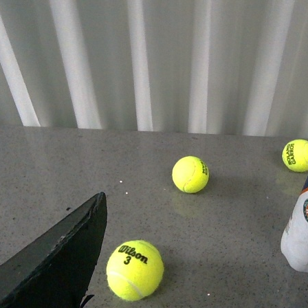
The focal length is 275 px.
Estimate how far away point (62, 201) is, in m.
0.479
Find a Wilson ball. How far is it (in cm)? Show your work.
Location: (135, 270)
Edge pixels: (114, 250), (154, 290)
Span in pixels = √((154 − 114)² + (290 − 250)²) = 57 px
Actual span ≈ 6.8 cm
Distance from the camera = focal length × actual span / span in pixels = 275 × 6.8 / 57 = 32.8 cm
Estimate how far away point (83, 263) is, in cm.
8.2
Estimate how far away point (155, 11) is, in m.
0.556
